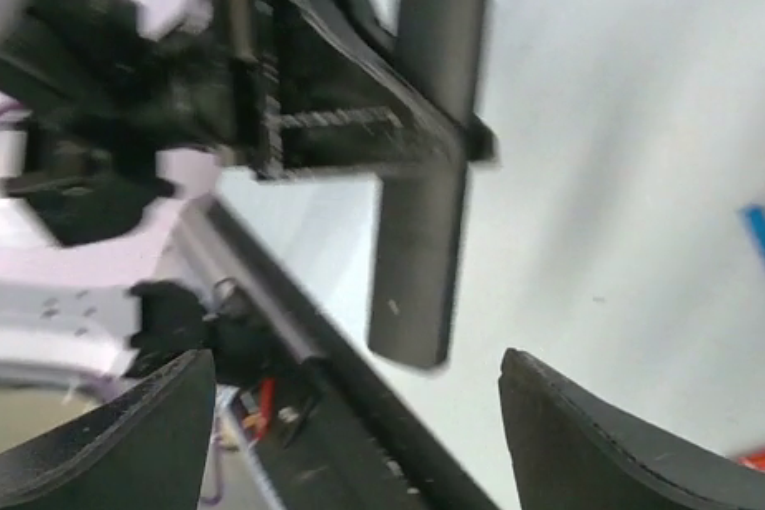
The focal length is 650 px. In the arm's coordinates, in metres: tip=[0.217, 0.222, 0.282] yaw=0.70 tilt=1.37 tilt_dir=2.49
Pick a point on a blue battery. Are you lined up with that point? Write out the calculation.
Blue battery: pixel (760, 226)
Going straight down, the gripper lands at: (750, 461)
Error right in the picture: about 0.032 m
Error up in the picture: about 0.113 m
Picture right, in the arm's axes = (cos(yaw), sin(yaw)) = (cos(0.70), sin(0.70)) = (0.765, 0.644)
Picture up, in the arm's axes = (-sin(yaw), cos(yaw)) = (-0.644, 0.765)
Move = error right * picture right + error up * picture up = 0.032 * (0.765, 0.644) + 0.113 * (-0.644, 0.765) = (-0.048, 0.107) m
Goal = tip + move = (0.217, 0.222) + (-0.048, 0.107) = (0.169, 0.329) m
Distance to move = sqrt((-0.048)^2 + 0.107^2) = 0.117 m
Lined up (within 0.02 m)? 0.117 >= 0.02, so no
